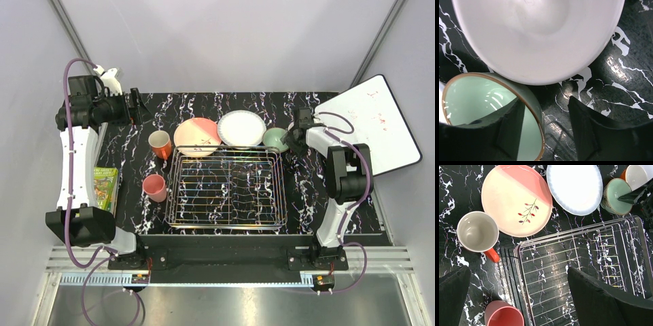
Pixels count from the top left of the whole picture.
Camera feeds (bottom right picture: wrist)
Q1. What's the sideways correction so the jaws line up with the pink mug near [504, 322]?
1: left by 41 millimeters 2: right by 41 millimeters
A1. 1: left by 41 millimeters

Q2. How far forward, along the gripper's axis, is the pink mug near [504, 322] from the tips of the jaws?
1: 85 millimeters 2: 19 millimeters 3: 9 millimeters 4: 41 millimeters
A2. 4: 41 millimeters

